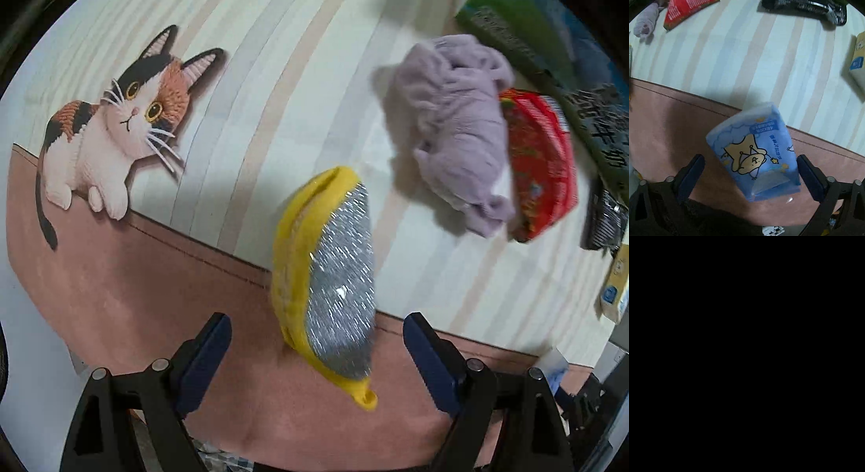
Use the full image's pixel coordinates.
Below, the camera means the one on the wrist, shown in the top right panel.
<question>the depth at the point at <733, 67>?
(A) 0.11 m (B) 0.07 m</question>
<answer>A</answer>
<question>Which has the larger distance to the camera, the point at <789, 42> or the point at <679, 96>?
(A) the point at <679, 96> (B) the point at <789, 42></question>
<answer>A</answer>
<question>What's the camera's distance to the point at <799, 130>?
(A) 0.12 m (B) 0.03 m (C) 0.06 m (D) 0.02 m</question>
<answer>A</answer>
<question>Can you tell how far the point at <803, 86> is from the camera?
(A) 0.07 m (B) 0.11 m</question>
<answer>B</answer>
